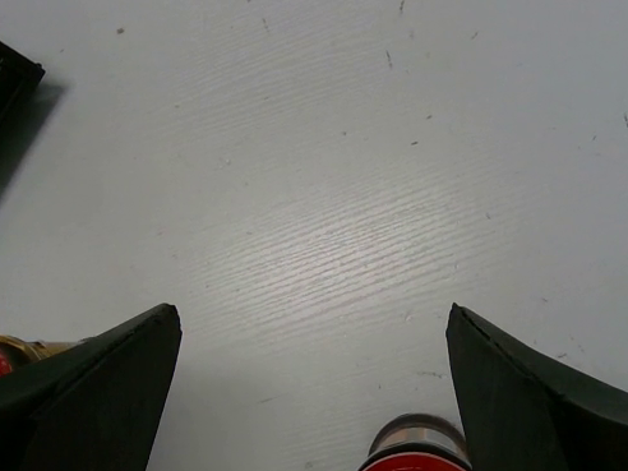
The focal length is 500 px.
Relative to the camera, the point at (624,282) sits at a depth of 0.310 m.
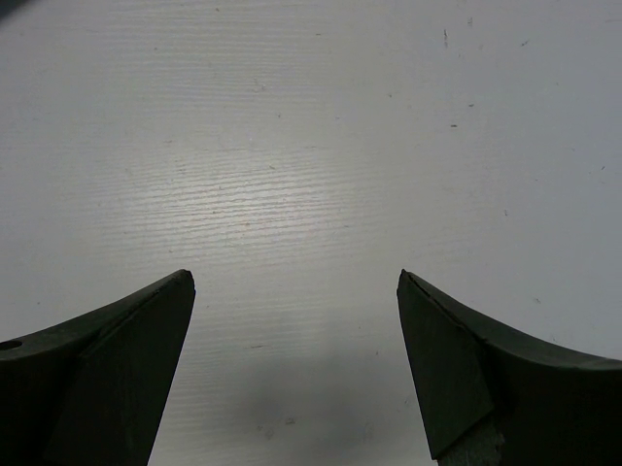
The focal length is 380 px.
Relative to the camera, the point at (81,159) sits at a depth of 0.250 m.
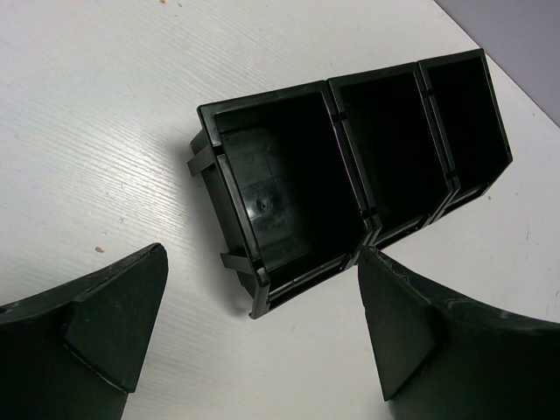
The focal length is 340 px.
Relative to the camera, the point at (502,206) sits at a depth of 0.531 m.
